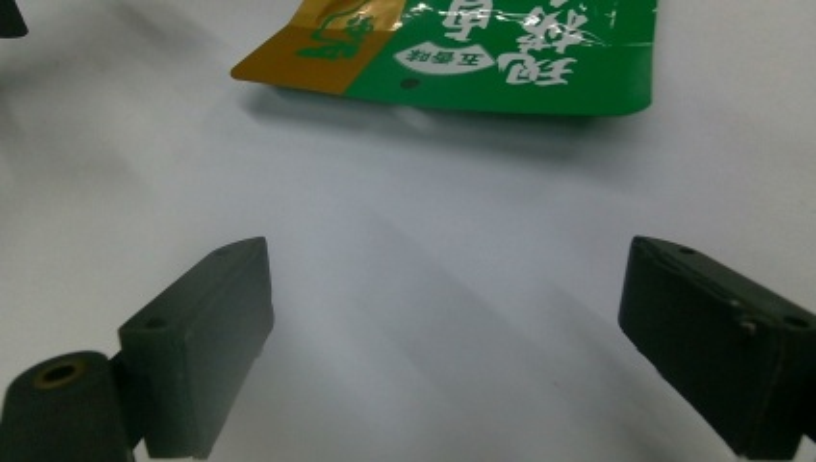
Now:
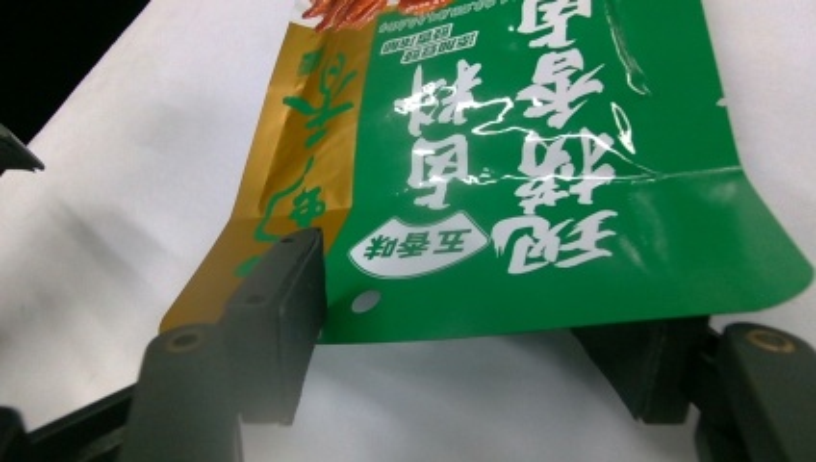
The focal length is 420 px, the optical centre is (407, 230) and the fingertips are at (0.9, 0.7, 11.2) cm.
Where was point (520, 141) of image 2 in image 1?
[528, 10]
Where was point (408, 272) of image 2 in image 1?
[438, 72]
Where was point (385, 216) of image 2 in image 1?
[422, 39]
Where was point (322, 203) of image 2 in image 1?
[371, 25]
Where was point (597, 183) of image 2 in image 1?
[570, 42]
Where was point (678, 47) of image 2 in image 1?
out of view
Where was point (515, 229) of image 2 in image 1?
[512, 59]
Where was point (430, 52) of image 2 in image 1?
out of view
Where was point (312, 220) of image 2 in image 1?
[362, 34]
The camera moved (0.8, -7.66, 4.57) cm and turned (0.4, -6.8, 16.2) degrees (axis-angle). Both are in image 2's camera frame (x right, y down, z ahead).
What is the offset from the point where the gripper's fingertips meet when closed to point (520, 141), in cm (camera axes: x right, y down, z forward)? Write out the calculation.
Match in image 1: (528, 10)
Lens distortion: small
With the camera's turn undone = (528, 10) rotated by (-0.4, 6.8, -16.2) degrees = (514, -26)
Shift in y = -26 - 141 = -167 px
Pixels from centre = -26 - 230 = -256 px
Depth = (focal length * move down - pixels from centre * move ahead) / shift = (420 * (-7.66) - (-256) * 4.57) / (-167) = (-3217.2 - (-1169.92)) / (-167) = -2047.28 / (-167) = 12.3 cm
Right of the camera = (x - centre x) * depth / focal length = (520 - 407) * 12.3 / 420 = 3.3 cm
Down from the camera = (y - centre y) * depth / focal length = (141 - 230) * 12.3 / 420 = -2.6 cm
From the fingertips = (right, down, depth) - fingertips = (3.3, -2.6, 12.3) - (0.9, 0.7, 11.2) = (2.4, -3.3, 1.1) cm
Between the fingers? no
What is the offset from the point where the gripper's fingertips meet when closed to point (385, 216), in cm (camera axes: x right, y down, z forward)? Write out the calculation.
Match in image 1: (422, 39)
Lens distortion: small
With the camera's turn undone = (422, 39) rotated by (-0.4, 6.8, -16.2) degrees = (418, 38)
Shift in y = 38 - 216 = -178 px
Pixels from centre = 38 - 230 = -192 px
Depth = (focal length * move down - pixels from centre * move ahead) / shift = (420 * (-7.66) - (-192) * 4.57) / (-178) = (-3217.2 - (-877.44)) / (-178) = -2339.76 / (-178) = 13.1 cm
Right of the camera = (x - centre x) * depth / focal length = (385 - 407) * 13.1 / 420 = -0.7 cm
Down from the camera = (y - centre y) * depth / focal length = (216 - 230) * 13.1 / 420 = -0.4 cm
From the fingertips = (right, down, depth) - fingertips = (-0.7, -0.4, 13.1) - (0.9, 0.7, 11.2) = (-1.6, -1.1, 1.9) cm
Between the fingers? no
